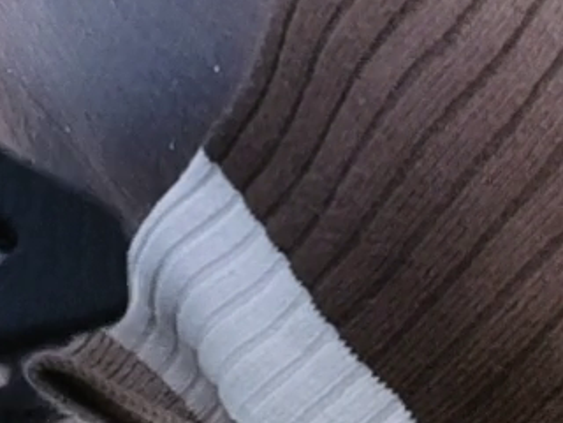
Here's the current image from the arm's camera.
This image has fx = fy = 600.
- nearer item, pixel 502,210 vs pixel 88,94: pixel 502,210
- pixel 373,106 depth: 8 centimeters
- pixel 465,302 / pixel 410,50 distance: 3 centimeters
